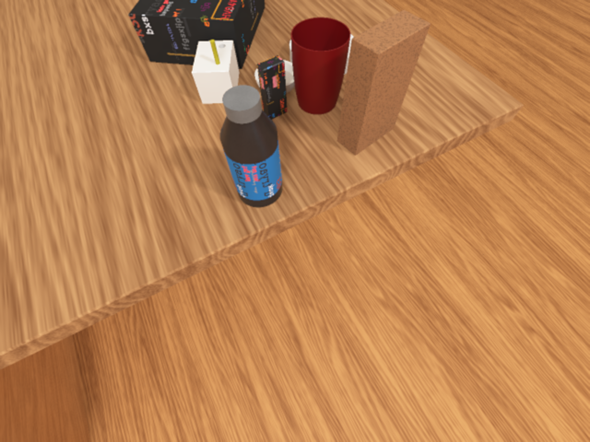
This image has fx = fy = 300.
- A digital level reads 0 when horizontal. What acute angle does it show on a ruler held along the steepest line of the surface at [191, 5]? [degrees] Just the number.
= 0
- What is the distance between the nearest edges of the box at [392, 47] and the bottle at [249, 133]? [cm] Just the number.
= 9.1
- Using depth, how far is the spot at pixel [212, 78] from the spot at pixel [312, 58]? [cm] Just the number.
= 13.7
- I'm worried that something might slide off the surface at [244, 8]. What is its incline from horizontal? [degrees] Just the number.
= 89
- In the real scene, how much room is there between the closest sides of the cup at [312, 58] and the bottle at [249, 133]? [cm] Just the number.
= 10.2
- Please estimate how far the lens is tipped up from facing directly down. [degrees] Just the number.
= 29
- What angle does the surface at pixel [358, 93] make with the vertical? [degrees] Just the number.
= 0
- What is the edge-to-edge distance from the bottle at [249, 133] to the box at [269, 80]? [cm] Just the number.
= 8.2
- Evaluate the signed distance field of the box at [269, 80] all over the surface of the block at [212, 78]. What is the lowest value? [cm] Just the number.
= 4.7
